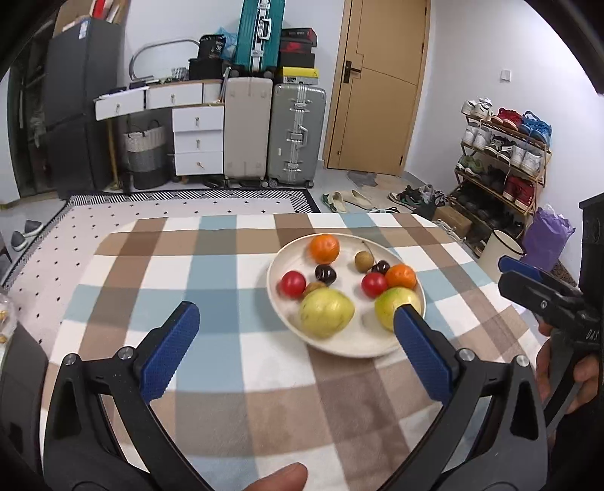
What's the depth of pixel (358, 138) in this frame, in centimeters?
199.8 centimeters

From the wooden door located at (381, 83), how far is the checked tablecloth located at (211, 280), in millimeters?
2227 millimeters

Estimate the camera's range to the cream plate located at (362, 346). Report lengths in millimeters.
219 millimeters

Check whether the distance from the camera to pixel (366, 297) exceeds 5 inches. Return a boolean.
true

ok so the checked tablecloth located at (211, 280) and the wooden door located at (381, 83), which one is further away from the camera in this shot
the wooden door

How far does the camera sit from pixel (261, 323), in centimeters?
23.5 centimeters

